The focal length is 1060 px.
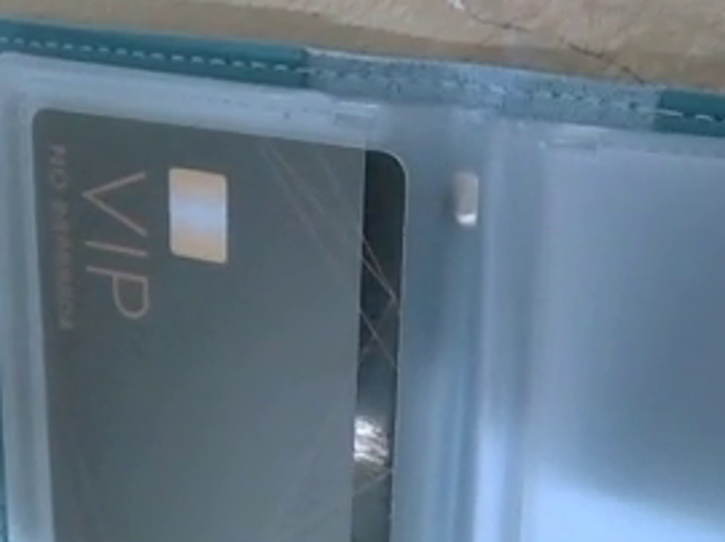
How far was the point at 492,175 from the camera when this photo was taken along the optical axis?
117mm

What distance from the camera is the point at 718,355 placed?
10.7cm

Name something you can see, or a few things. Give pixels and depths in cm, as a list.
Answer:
- dark grey VIP card (197, 398): 14.1 cm

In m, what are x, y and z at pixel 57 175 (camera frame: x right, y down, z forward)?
(-0.040, -0.013, 0.143)

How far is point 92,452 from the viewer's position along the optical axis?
154mm

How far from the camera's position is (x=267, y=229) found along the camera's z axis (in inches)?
5.04

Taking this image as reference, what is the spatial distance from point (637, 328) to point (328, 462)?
0.044m

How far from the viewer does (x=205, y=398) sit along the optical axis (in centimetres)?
14.0

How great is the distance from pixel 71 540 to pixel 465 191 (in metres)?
0.085

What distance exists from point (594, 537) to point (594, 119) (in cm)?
4.8

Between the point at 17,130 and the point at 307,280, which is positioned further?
the point at 17,130

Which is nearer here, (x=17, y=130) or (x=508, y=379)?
(x=508, y=379)

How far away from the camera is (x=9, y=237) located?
6.07 inches

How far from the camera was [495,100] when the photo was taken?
11.7cm

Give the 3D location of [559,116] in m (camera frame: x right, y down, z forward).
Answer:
(0.021, -0.016, 0.112)

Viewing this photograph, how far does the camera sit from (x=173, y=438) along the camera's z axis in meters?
0.145

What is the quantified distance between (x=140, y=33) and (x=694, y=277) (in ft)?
0.259
